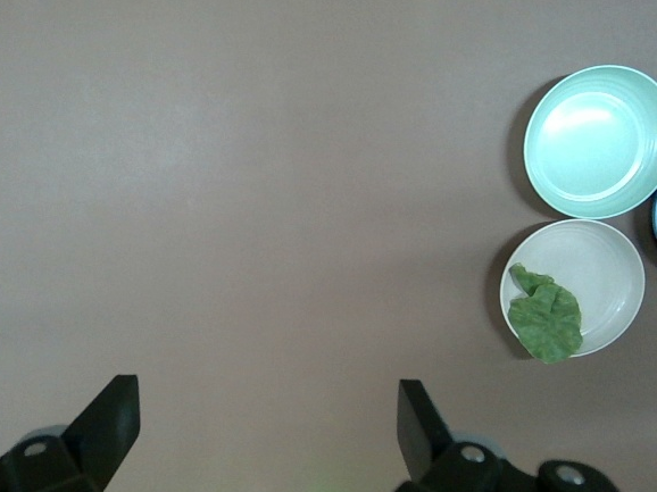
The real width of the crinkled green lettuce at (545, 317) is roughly 10 centimetres.
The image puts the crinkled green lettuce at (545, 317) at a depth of 62 centimetres.
